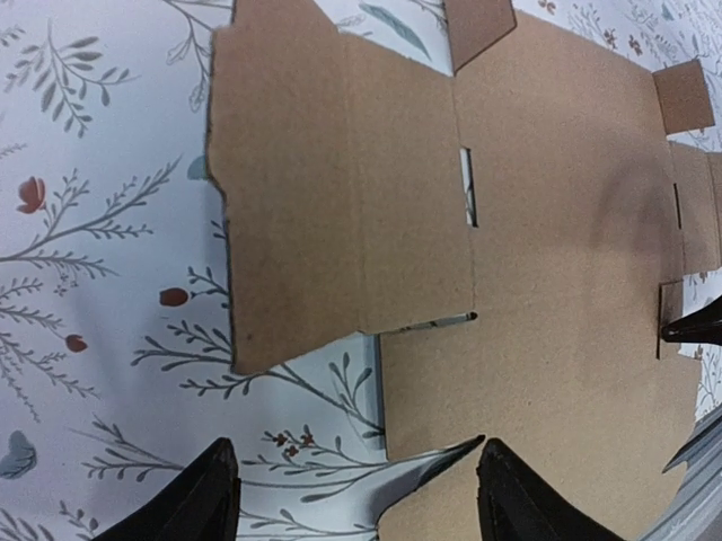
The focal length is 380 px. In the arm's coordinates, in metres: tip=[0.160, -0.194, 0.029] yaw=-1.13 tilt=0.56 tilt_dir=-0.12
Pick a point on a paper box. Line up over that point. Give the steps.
Paper box: pixel (627, 209)
Going straight down, the gripper lands at: (331, 426)
Gap right in the image ~ 0.160 m
Gap up in the image ~ 0.085 m
Image right, in the arm's axes = (cos(yaw), sin(yaw)) = (cos(-1.13), sin(-1.13)) = (0.427, -0.904)
Image up, in the arm's axes = (-sin(yaw), cos(yaw)) = (0.904, 0.427)
Move = gap right * image right + gap up * image up = 0.160 * (0.427, -0.904) + 0.085 * (0.904, 0.427) = (0.145, -0.108) m
New position = tip + move = (0.160, -0.194) + (0.145, -0.108) = (0.305, -0.302) m
Distance to move = sqrt(0.145**2 + (-0.108)**2) = 0.181 m
Already lined up (within 0.02 m)? 0.181 >= 0.02, so no
